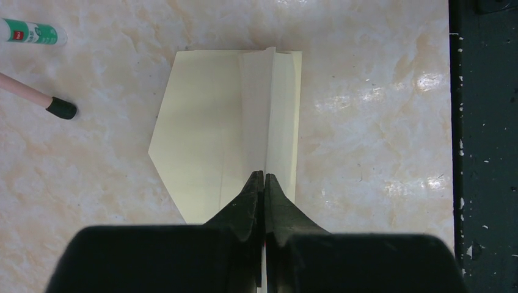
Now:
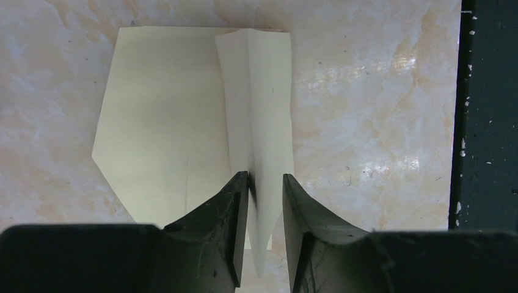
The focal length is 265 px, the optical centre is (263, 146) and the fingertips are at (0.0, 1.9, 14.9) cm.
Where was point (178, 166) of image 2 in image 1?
[216, 163]
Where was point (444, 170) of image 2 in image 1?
[445, 168]
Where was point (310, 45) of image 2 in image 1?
[324, 62]
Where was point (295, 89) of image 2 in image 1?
[313, 98]
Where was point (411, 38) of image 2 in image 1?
[408, 55]
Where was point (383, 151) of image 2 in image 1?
[389, 150]
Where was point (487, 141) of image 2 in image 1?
[483, 142]
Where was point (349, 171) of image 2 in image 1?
[360, 168]
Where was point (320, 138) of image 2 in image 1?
[334, 139]
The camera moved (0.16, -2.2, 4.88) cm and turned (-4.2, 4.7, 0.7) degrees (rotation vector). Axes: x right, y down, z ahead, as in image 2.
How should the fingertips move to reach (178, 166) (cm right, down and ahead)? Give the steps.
In image 1: (216, 163)
Lens distortion: small
Corrected for the turn = (216, 163) rotated by (4.2, -4.7, -0.7) degrees = (193, 144)
Shift in y = 144 - 166 = -22 px
Pixels from centre = 144 - 146 = -2 px
Depth = (focal length · move down - pixels from centre · move ahead) / shift = (265 · (-2.2) - (-2) · 4.88) / (-22) = (-583 - (-9.76)) / (-22) = -573.24 / (-22) = 26.1 cm
Right of the camera = (x - centre x) · depth / focal length = (178 - 263) · 26.1 / 265 = -8.4 cm
Down from the camera = (y - centre y) · depth / focal length = (166 - 146) · 26.1 / 265 = 2.0 cm
Offset = (right, down, depth) - fingertips = (-8.4, 2.0, 26.1) - (0.0, 1.9, 14.9) = (-8.4, 0.1, 11.2) cm
Between the fingers? no
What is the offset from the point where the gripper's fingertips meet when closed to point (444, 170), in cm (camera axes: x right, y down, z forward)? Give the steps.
In image 1: (445, 168)
Lens distortion: small
Corrected for the turn = (445, 168) rotated by (4.2, -4.7, -0.7) degrees = (414, 146)
Shift in x = 414 - 444 = -30 px
Pixels from centre = 414 - 263 = 151 px
Depth = (focal length · move right - pixels from centre · move ahead) / shift = (265 · 0.16 - 151 · 4.88) / (-30) = (42.4 - 736.88) / (-30) = -694.48 / (-30) = 23.1 cm
Right of the camera ≈ 16.0 cm
Down from the camera ≈ 2.1 cm
Offset = (right, down, depth) - fingertips = (16.0, 2.1, 23.1) - (0.0, 1.9, 14.9) = (16.0, 0.2, 8.2) cm
Between the fingers? no
